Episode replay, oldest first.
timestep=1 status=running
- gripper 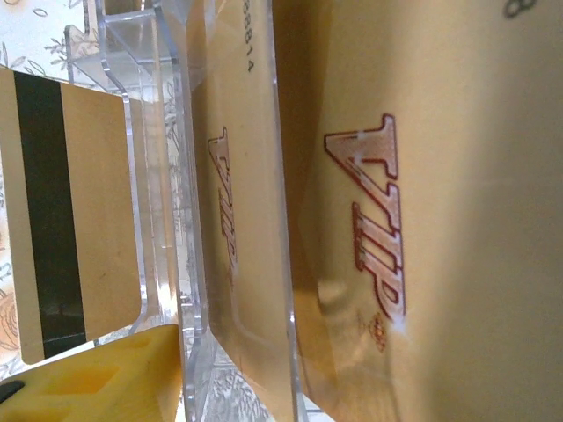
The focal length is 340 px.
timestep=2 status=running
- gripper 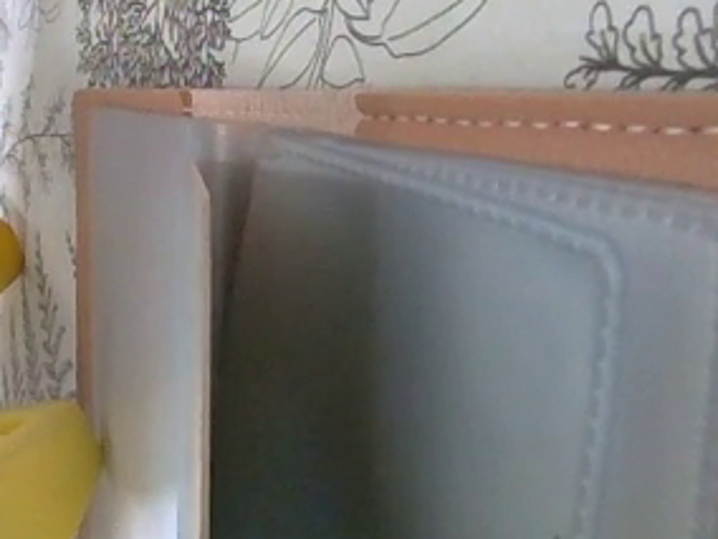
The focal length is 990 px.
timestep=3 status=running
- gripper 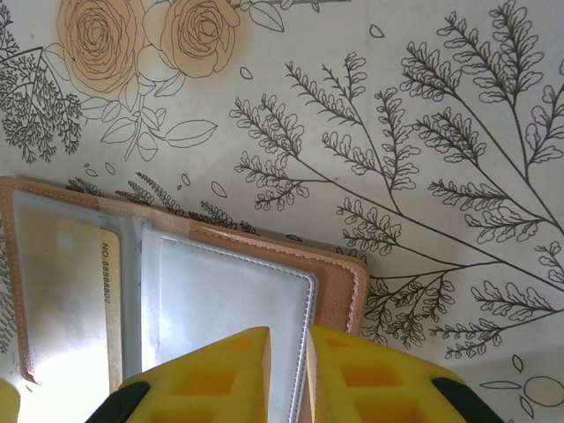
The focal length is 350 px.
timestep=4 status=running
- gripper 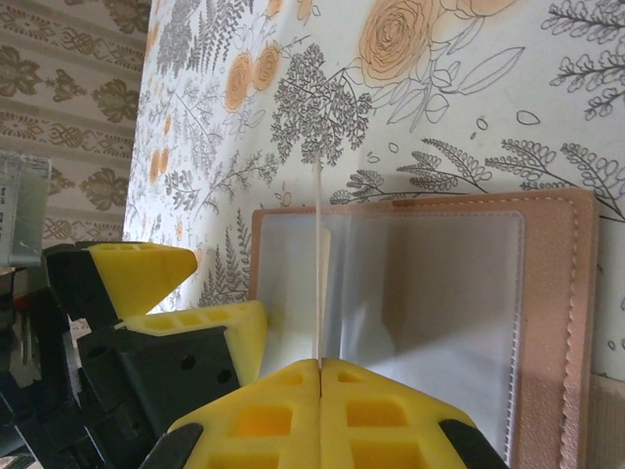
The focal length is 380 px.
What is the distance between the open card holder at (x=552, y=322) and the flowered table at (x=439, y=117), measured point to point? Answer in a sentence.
The segment joining the open card holder at (x=552, y=322) and the flowered table at (x=439, y=117) has a length of 2.8 in.

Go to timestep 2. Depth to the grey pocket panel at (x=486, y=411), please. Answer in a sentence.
Relative to the camera, the grey pocket panel at (x=486, y=411) sits at a depth of 3.4 in.

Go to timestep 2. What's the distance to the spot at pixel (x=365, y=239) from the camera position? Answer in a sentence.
As far as I can tell, the spot at pixel (x=365, y=239) is 4.0 in from the camera.

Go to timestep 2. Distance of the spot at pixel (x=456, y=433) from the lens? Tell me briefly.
The spot at pixel (x=456, y=433) sits 3.6 in from the camera.

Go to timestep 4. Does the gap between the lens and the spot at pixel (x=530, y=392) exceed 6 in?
no

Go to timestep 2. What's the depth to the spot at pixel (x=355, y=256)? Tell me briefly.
The depth of the spot at pixel (x=355, y=256) is 4.1 in.

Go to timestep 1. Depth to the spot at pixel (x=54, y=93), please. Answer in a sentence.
The spot at pixel (x=54, y=93) has a depth from the camera of 4.3 in.

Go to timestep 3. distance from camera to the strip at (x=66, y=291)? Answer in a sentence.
From where the picture was taken, the strip at (x=66, y=291) is about 5.5 in away.

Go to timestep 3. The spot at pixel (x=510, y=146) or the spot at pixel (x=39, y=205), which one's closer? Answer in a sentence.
For the spot at pixel (x=39, y=205) versus the spot at pixel (x=510, y=146), closer to the camera is the spot at pixel (x=510, y=146).

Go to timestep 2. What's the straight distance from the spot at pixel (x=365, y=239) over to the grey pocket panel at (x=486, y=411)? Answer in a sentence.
The estimated distance from the grey pocket panel at (x=486, y=411) to the spot at pixel (x=365, y=239) is 0.9 in.

